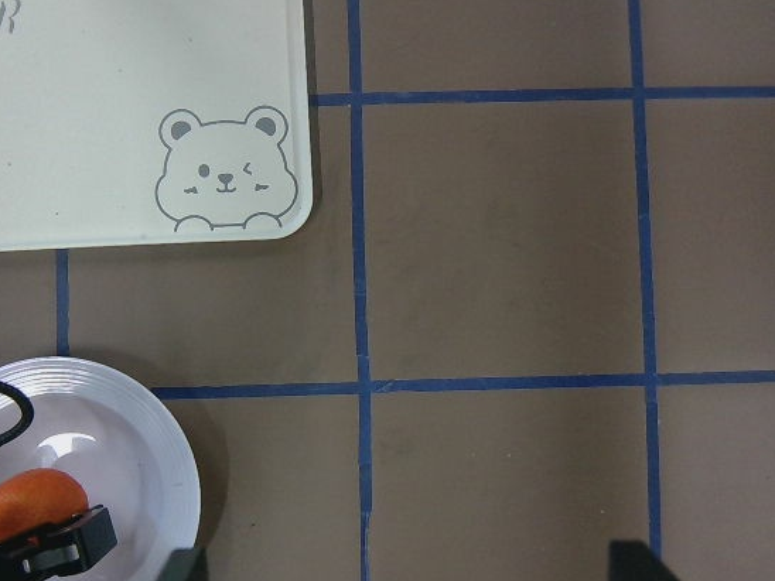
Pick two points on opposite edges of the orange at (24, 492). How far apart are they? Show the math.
Actual size ≈ 4.1 cm
Endpoints: (19, 474), (35, 526)
Size in the image = √((35 − 19)² + (526 − 474)²) = 54 px
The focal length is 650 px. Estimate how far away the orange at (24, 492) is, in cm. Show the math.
Depth = focal length × actual size / size in the image = 650 × 4.1 / 54 = 49.4 cm
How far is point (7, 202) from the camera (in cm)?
53.5
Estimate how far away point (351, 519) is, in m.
0.54
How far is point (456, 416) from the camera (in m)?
0.54
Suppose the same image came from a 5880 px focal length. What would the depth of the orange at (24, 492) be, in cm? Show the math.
Depth = focal length × actual size / size in the image = 5880 × 4.1 / 54 = 446.4 cm
